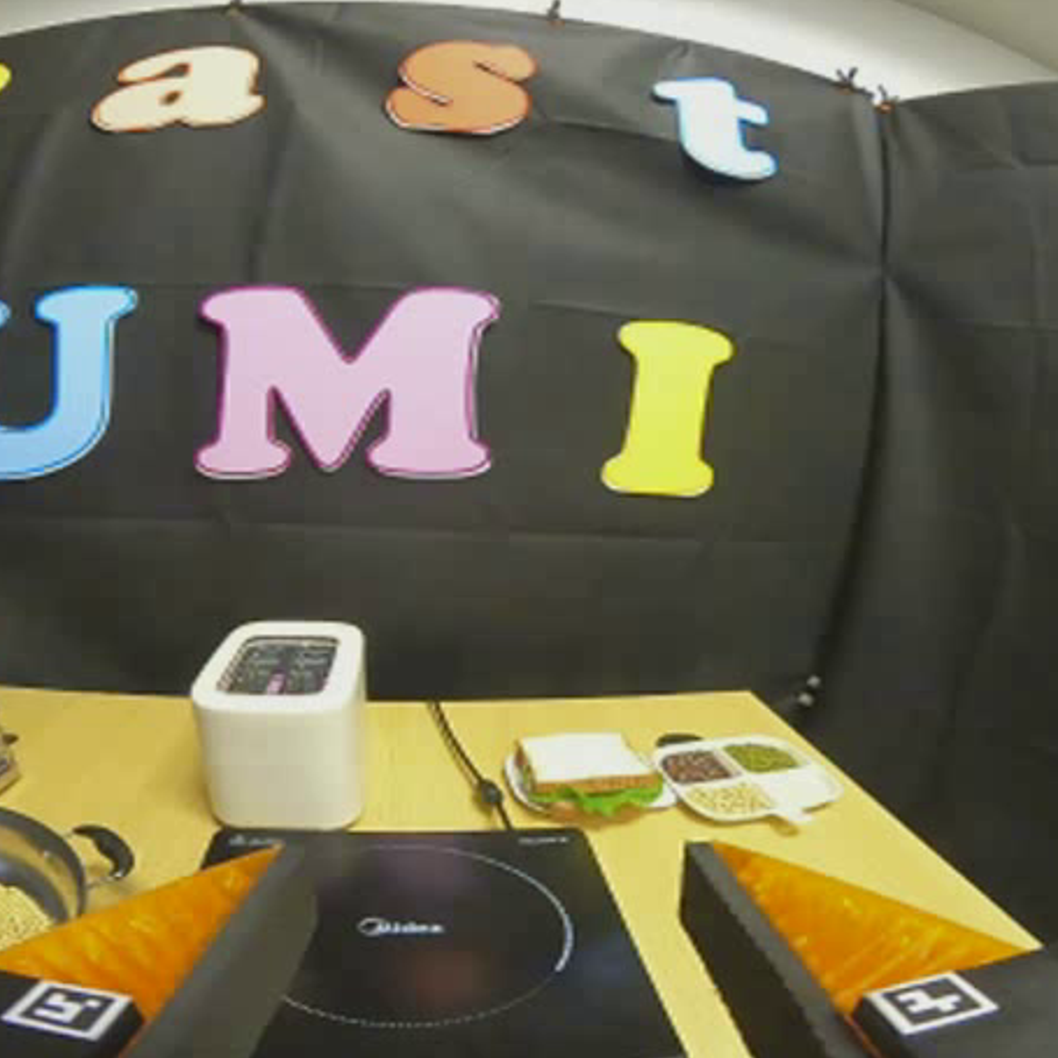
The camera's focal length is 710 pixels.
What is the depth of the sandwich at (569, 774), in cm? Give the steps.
Physical size ≈ 11.9 cm
Edge pixels: (517, 774), (656, 774)
Size in pixels = 656 − 517 = 139 px
Distance = focal length × physical size ÷ size in pixels = 710 × 11.9 ÷ 139 = 60.8 cm
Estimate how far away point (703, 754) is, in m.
0.69
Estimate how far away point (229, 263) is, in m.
0.73
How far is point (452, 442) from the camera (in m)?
0.84
